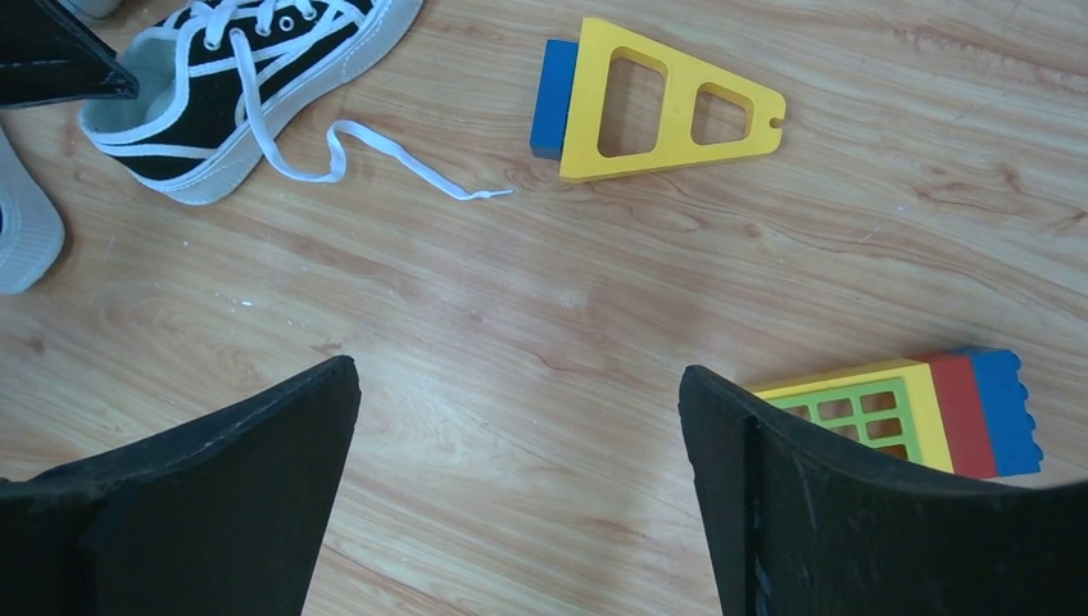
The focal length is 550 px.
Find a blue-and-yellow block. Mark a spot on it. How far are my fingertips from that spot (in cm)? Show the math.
Where the fingertips would meet: at (516, 371), depth ≈ 14.9 cm
Blue-and-yellow block: at (561, 51), depth ≈ 32.7 cm
Ahead = object depth − fingertip depth = 32.7 − 14.9 = 17.8 cm
Right of the fingertips ≈ 1.9 cm
Down from the fingertips ≈ -16.8 cm
Straight-line distance = √(ahead² + right² + down²) = √(17.8² + 1.9² + (-16.8)²) = 24.5 cm
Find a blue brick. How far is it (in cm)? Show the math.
Position in the image: (994, 362)
Opposite edges: (981, 346), (1031, 471)
Span in the image = √((1031 − 981)² + (471 − 346)²) = 135 px
Physical span ≈ 6.7 cm
Distance = focal length × physical span ÷ span in the image = 550 × 6.7 ÷ 135 = 27.3 cm
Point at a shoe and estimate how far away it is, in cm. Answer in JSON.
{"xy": [236, 60], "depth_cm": 32.4}
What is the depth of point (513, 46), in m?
0.365
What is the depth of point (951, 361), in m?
0.287
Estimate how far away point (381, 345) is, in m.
0.384
